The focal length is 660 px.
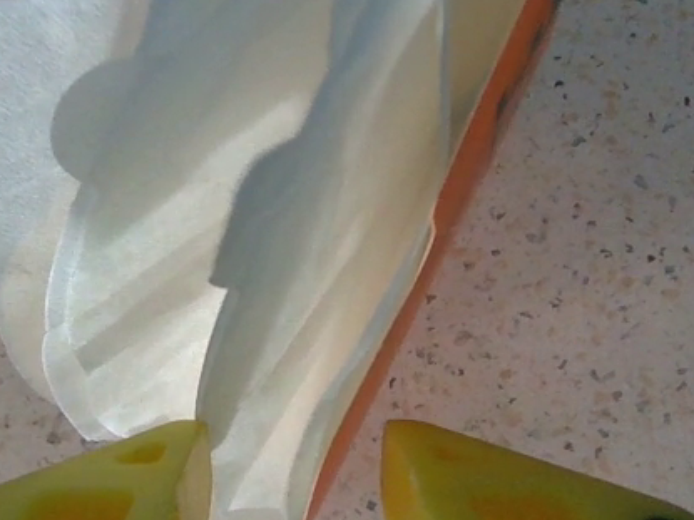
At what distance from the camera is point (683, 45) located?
0.544 feet

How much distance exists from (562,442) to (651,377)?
26 mm

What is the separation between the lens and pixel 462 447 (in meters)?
0.083

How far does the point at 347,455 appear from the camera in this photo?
0.549 ft

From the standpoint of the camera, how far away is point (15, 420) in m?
0.180

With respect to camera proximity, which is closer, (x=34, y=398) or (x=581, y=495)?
(x=581, y=495)

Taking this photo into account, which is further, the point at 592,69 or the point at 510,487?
the point at 592,69

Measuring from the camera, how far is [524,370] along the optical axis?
0.545ft

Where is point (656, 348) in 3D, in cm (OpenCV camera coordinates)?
(7.3, 2.1, 16.3)

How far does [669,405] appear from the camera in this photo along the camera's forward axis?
162 millimetres

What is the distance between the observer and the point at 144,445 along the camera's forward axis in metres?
0.082

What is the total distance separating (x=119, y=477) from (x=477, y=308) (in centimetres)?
11.2

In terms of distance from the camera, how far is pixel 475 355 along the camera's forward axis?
16.8cm

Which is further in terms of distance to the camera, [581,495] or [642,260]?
[642,260]

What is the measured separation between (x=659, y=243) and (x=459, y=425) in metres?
0.065

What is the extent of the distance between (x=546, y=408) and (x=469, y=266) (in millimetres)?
38

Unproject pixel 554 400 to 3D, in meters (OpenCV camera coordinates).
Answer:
(0.049, 0.033, 0.165)
